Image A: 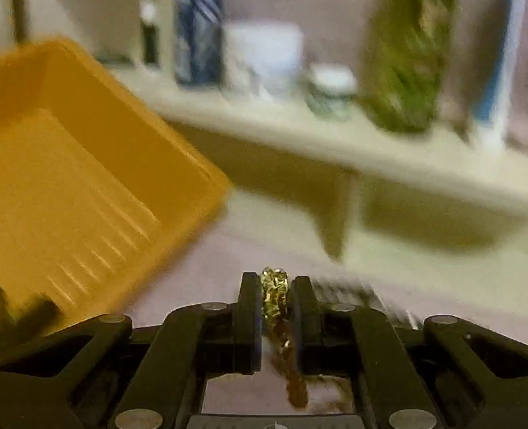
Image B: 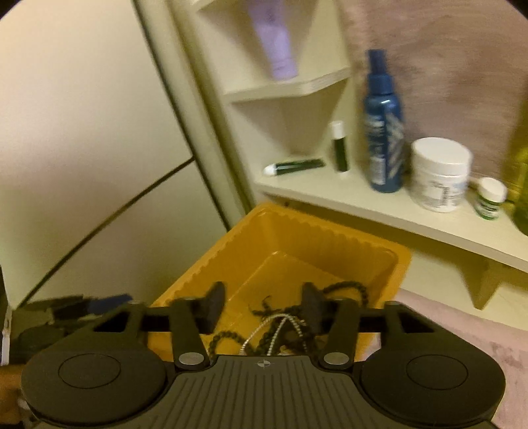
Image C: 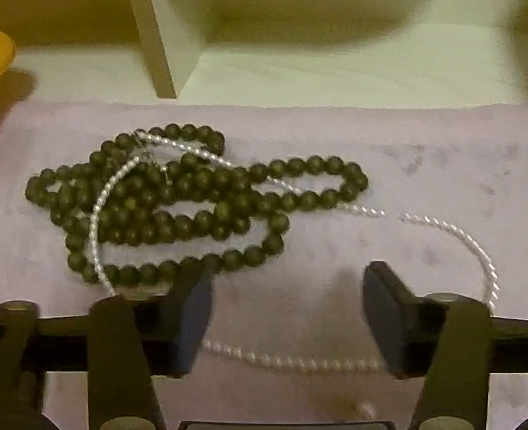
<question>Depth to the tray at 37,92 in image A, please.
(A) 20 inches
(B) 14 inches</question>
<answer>B</answer>
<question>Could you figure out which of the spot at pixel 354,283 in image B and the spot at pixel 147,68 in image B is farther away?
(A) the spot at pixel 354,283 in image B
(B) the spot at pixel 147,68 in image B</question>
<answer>B</answer>
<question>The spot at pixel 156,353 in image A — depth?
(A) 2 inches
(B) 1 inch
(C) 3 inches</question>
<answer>C</answer>
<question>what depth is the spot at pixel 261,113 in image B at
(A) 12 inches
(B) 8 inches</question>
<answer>A</answer>
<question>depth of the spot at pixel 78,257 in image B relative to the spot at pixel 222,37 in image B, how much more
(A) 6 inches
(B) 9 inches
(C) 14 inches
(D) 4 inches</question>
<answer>A</answer>
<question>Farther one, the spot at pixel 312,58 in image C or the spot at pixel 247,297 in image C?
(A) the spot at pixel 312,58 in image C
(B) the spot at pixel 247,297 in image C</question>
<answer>A</answer>
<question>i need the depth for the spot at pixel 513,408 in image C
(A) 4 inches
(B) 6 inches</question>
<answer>B</answer>
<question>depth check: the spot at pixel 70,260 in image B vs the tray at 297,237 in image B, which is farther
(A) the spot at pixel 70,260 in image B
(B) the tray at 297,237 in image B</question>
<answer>A</answer>
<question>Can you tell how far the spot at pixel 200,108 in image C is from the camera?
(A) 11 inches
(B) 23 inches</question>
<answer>A</answer>
